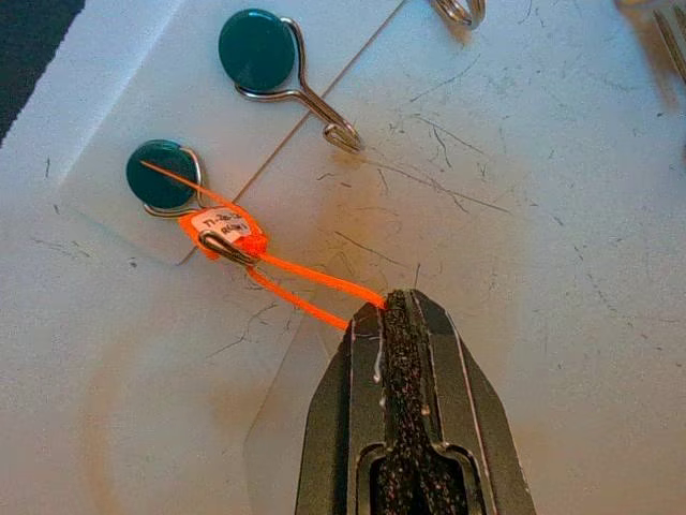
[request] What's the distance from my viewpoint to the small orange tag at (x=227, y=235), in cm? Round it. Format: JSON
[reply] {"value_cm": 11}
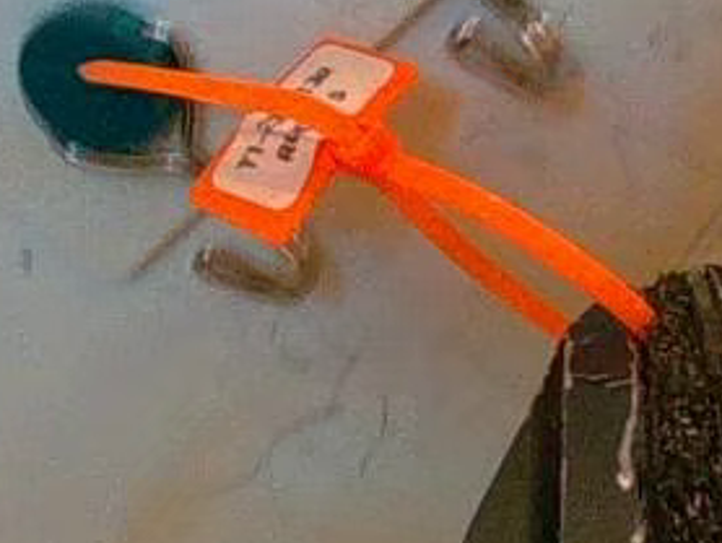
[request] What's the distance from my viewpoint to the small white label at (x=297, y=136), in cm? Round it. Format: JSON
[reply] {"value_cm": 11}
